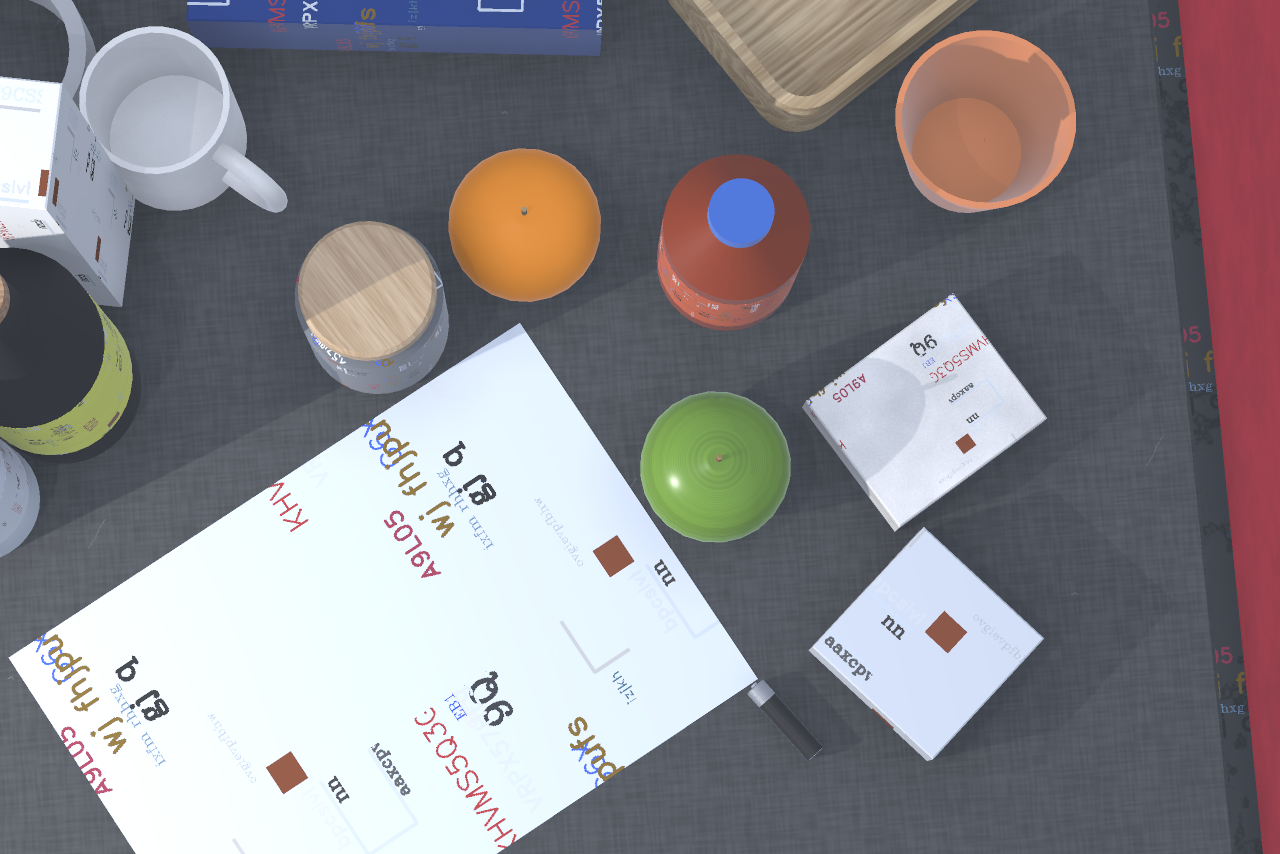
estimated width of the jar = 0.2 ft
estimated width of the box at pixel <923, 412> = 0.3 ft
estimated 3D distance, the battery at pixel <785, 720> to the box at pixel <923, 412> = 0.5 ft
